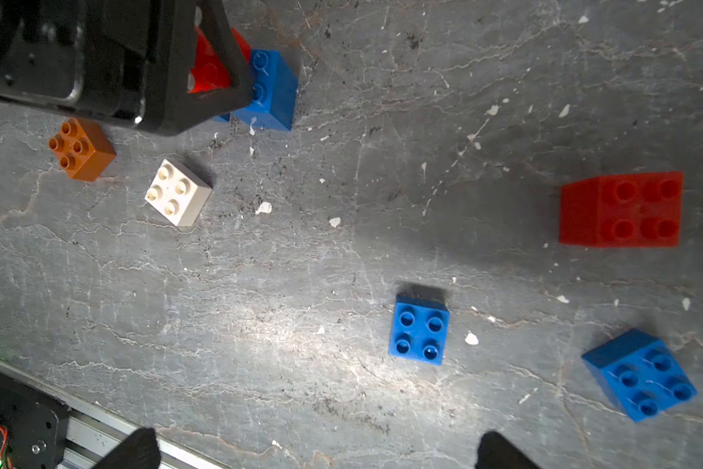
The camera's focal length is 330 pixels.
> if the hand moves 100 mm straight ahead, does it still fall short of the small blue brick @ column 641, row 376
no
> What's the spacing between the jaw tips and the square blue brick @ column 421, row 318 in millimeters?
116 mm
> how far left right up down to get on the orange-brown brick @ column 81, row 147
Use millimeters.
174 mm to the left, then 50 mm up
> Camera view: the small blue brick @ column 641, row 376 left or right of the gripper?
right
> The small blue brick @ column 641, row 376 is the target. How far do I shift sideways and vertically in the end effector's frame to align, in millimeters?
166 mm to the right, then 40 mm down
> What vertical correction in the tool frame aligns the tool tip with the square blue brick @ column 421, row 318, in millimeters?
28 mm down
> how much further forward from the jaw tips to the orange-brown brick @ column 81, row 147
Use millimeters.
179 mm
